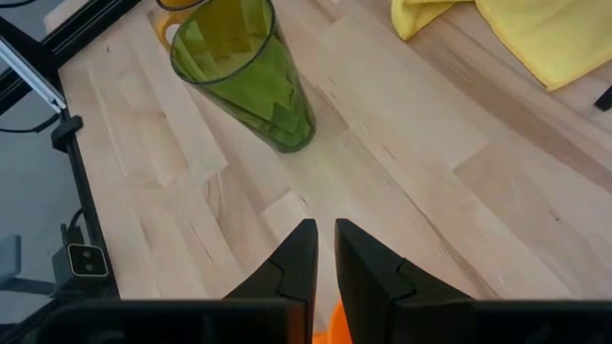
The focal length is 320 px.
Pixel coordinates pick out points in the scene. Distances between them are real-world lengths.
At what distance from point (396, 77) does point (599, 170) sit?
201 millimetres

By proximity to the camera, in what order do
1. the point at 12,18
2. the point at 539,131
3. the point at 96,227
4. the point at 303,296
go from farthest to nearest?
the point at 12,18
the point at 96,227
the point at 539,131
the point at 303,296

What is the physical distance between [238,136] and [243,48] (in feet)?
0.423

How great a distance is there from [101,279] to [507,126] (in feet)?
1.531

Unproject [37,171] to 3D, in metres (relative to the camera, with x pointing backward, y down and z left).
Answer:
(-0.504, -0.002, 0.430)

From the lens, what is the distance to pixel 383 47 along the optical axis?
0.384 meters

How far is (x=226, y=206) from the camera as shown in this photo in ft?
1.225

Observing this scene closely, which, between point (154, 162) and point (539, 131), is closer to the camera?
point (539, 131)

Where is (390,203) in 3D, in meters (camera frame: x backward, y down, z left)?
(-0.319, 0.031, -0.083)

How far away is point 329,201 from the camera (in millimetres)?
338

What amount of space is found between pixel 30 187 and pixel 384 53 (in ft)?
1.851

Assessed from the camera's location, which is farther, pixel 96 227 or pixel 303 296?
pixel 96 227

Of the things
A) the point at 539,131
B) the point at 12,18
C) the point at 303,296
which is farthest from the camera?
the point at 12,18

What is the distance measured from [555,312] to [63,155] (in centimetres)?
61.7

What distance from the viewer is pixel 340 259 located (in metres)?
0.098

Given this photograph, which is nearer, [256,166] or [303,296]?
[303,296]

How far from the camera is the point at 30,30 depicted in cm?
55.7

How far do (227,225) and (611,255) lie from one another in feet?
1.136

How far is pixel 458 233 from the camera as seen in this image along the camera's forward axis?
0.292 metres

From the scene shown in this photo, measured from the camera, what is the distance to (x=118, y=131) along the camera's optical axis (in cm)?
47.4

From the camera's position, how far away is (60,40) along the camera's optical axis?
0.576m

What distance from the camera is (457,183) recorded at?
30.7cm

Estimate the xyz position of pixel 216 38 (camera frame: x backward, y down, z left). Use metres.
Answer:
(-0.281, -0.117, 0.079)
